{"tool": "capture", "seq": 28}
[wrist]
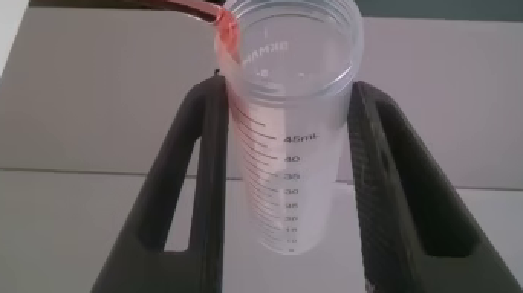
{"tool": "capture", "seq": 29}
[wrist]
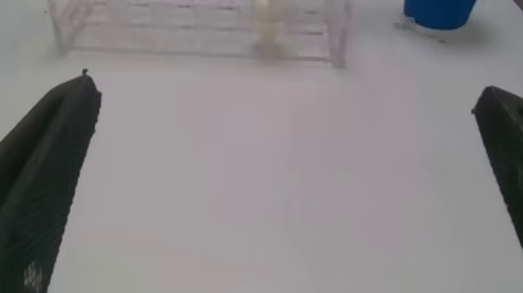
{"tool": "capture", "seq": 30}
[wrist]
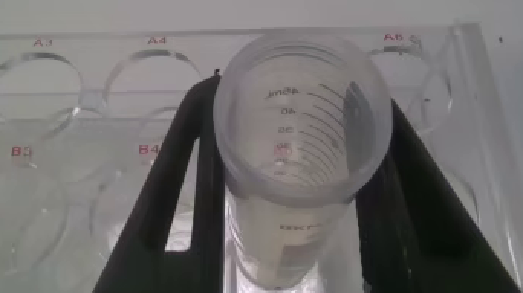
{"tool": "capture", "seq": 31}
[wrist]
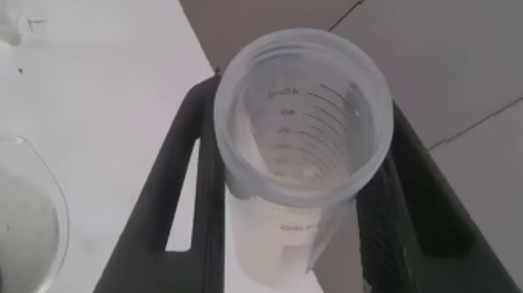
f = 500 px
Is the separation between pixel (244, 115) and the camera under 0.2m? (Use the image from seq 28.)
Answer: yes
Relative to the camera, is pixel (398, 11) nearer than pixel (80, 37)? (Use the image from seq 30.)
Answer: no
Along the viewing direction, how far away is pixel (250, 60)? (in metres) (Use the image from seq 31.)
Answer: Close to 0.105m.
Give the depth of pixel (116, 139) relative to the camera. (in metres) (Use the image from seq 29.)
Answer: Estimated at 0.337m.
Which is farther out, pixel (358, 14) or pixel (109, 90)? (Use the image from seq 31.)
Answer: Pixel (358, 14), I'd say.
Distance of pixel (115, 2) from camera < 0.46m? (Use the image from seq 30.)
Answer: yes
